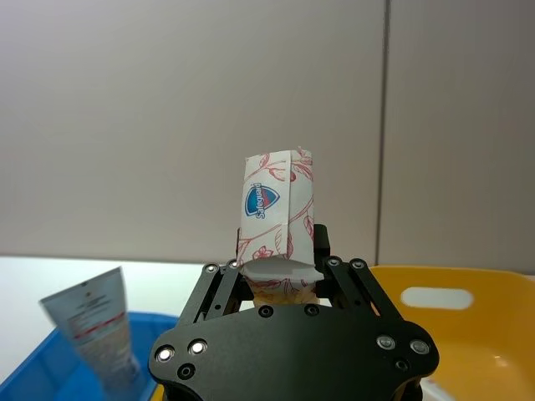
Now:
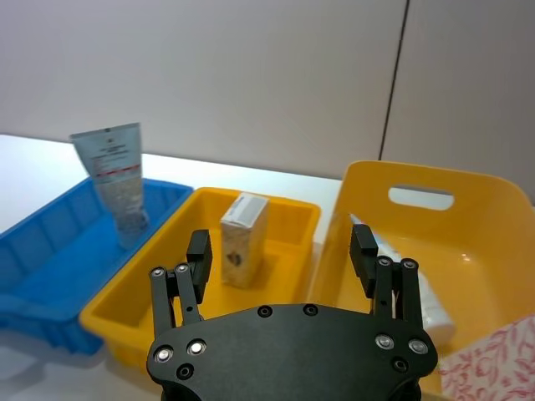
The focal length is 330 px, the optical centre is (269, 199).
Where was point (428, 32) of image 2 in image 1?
[408, 124]
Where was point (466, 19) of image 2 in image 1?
[443, 110]
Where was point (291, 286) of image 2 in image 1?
out of view
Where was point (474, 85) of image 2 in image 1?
[460, 166]
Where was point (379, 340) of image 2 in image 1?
on the gripper
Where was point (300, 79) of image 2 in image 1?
hidden
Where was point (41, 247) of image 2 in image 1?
out of view
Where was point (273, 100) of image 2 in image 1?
hidden
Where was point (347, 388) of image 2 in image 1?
on the gripper
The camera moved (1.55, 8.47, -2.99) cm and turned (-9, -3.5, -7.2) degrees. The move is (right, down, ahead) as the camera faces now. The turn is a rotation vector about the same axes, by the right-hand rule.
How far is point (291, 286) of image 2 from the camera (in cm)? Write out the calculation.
Same point in image 1: out of view, so can't triangulate
Estimated depth ~ 31.9 cm
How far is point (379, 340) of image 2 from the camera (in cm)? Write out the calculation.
Same point in image 1: it moves with the camera, so can't triangulate
Estimated depth ~ 10.8 cm
